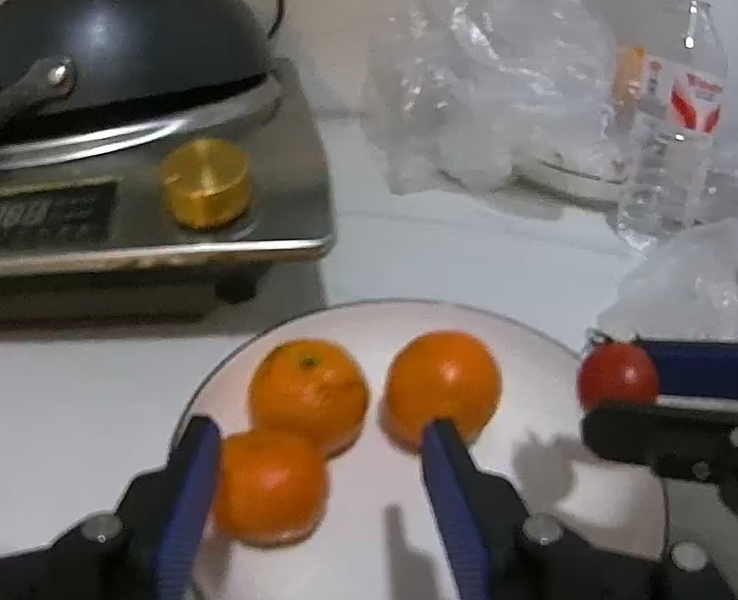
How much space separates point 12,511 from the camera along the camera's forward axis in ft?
0.503

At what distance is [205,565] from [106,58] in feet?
0.997

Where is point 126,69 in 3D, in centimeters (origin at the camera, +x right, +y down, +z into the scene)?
(-15.5, -15.2, 28.3)

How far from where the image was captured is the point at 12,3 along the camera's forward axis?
0.272 metres

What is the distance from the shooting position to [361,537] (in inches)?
6.39

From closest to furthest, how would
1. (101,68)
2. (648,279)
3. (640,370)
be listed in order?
(640,370)
(648,279)
(101,68)

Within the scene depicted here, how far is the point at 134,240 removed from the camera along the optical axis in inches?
8.03

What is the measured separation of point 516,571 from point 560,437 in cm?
13.9

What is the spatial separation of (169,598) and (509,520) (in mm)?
59

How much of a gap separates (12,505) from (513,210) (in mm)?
398

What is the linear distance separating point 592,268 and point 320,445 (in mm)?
259

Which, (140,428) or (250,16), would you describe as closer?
(140,428)

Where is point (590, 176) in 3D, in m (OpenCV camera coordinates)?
(0.192, -0.104, 0.404)

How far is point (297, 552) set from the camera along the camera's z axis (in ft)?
0.505

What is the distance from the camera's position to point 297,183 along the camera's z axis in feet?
0.781

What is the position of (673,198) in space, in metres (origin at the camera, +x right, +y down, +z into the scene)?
(0.239, -0.078, 0.345)

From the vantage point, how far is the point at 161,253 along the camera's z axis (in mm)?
203

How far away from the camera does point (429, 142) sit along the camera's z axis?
0.401 m

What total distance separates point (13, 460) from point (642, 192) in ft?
1.431

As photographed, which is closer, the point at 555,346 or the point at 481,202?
the point at 555,346

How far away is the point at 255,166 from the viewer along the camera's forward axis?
248mm

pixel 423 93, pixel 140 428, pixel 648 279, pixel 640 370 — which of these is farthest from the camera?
pixel 423 93

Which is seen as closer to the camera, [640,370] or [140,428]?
[640,370]
